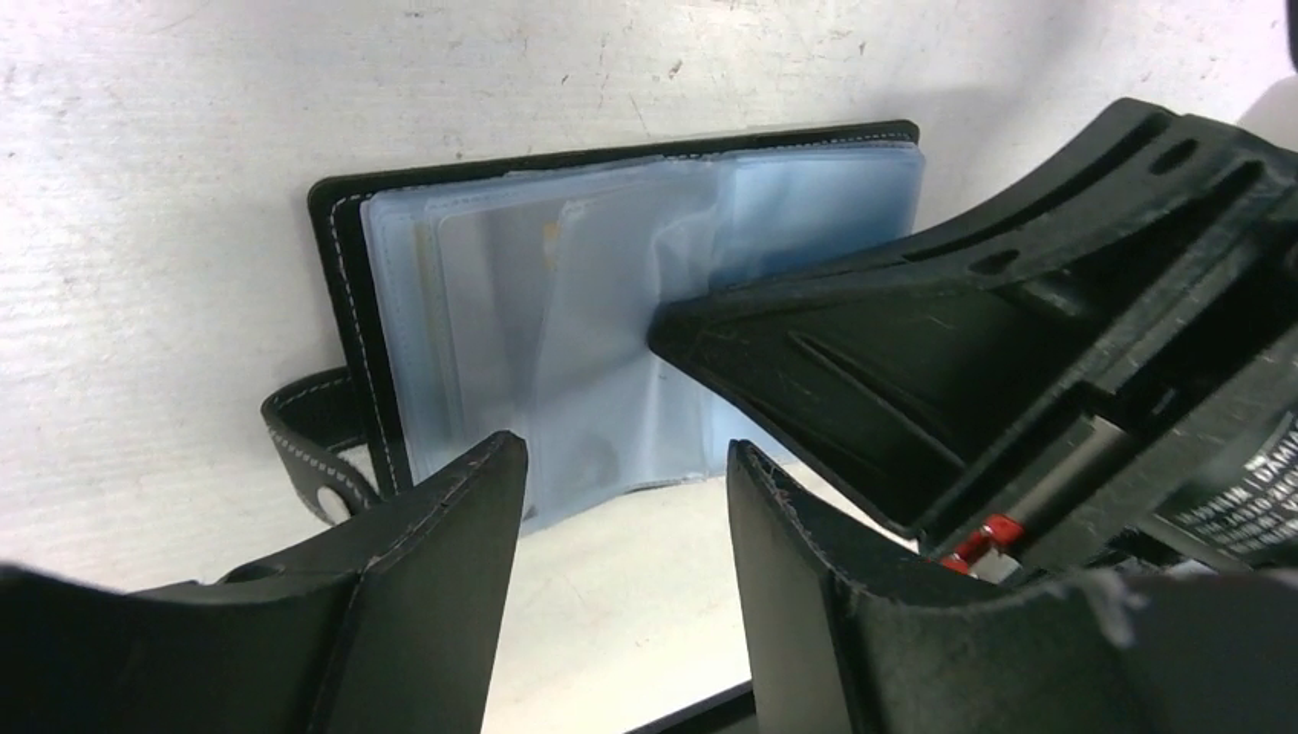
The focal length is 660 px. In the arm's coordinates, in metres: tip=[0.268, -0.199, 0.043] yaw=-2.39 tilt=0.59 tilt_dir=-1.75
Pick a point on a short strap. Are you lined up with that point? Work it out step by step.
Short strap: pixel (308, 409)
Where the gripper would land: (578, 394)
Error right in the picture ≈ -0.060 m
Error up in the picture ≈ 0.010 m (measured parallel to the ground, though from here the point appears below the landing spot)
Picture right, in the arm's axes = (cos(yaw), sin(yaw)) = (cos(-2.39), sin(-2.39)) = (-0.731, -0.683)
Picture up, in the arm's axes = (-sin(yaw), cos(yaw)) = (0.683, -0.731)
Move = error right × picture right + error up × picture up = -0.060 × (-0.731, -0.683) + 0.010 × (0.683, -0.731) = (0.051, 0.034) m
New position = tip + move = (0.268, -0.199) + (0.051, 0.034) = (0.319, -0.165) m
Distance to move = √(0.051² + 0.034²) = 0.061 m
Lined up (within 0.02 m)? 0.061 ≥ 0.02, so no
